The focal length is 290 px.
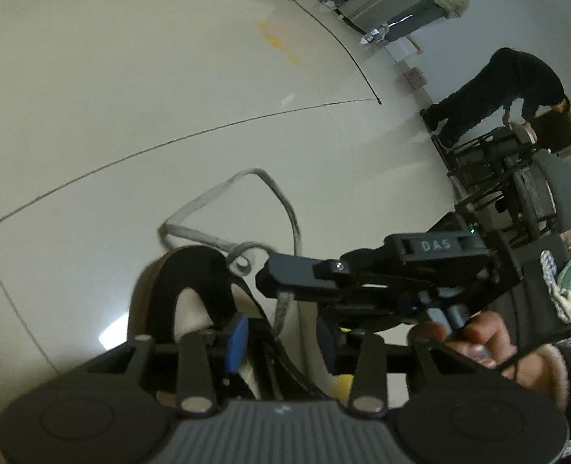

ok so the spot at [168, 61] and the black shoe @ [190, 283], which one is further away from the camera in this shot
The spot at [168, 61].
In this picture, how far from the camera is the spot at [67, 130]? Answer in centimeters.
16.4 centimetres.
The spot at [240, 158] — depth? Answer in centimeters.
28.8 centimetres.
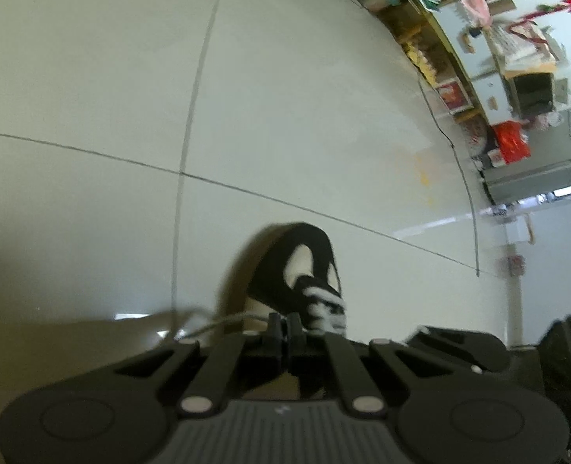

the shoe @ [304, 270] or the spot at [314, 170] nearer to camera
The shoe @ [304, 270].
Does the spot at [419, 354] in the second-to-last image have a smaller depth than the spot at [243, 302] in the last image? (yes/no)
Yes.
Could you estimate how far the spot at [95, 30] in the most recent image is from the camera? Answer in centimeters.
19.0 centimetres.
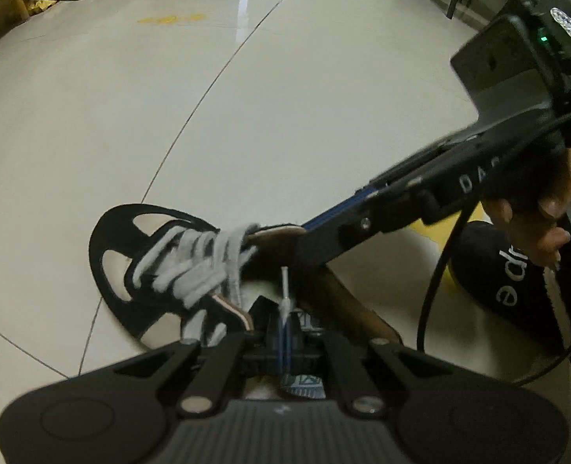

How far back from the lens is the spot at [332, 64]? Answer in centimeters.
43.4 centimetres.
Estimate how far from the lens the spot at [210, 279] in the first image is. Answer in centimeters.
17.8 centimetres.
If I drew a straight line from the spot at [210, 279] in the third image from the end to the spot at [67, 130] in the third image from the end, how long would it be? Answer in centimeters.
15.9 centimetres.
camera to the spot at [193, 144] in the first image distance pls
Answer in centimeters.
25.0 centimetres.
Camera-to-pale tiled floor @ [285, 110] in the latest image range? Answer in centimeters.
35.2 centimetres.
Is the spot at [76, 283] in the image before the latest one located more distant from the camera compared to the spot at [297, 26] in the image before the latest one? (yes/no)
No.
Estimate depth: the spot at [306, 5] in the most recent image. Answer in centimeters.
58.7 centimetres.
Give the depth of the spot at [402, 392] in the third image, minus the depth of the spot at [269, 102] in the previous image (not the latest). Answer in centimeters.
-26.9 centimetres.
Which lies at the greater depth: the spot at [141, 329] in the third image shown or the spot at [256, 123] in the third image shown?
The spot at [256, 123] in the third image shown.
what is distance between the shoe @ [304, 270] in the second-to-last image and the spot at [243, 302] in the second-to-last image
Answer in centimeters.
6.0 centimetres.
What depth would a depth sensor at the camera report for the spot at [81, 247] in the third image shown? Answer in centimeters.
23.2 centimetres.
